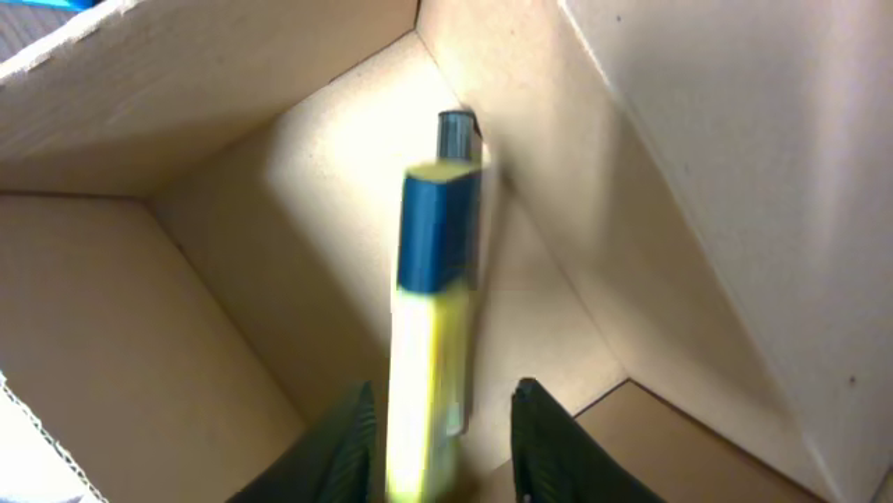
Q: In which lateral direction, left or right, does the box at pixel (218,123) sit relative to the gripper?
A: Left, judging by the image.
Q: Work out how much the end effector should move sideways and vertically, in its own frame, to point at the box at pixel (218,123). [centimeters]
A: Shift 7.5 cm left and 4.7 cm up.
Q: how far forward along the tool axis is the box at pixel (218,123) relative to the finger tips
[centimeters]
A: About 8.2 cm.
